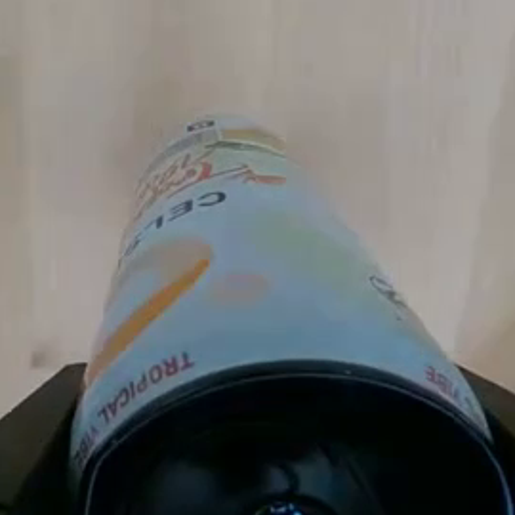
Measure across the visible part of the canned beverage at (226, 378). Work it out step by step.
Real size ≈ 4.9 cm
Endpoints: (86, 382), (458, 373)
Size in the image = √((458 - 86)² + (382 - 373)²) = 372 px
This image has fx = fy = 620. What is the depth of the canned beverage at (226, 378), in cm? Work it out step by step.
Distance = focal length · real size / size in the image = 620 · 4.9 / 372 = 8.2 cm
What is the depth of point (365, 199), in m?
0.260
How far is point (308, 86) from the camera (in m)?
0.248
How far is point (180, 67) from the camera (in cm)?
24.6
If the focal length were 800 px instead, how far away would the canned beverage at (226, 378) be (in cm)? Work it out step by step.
Distance = focal length · real size / size in the image = 800 · 4.9 / 372 = 10.5 cm
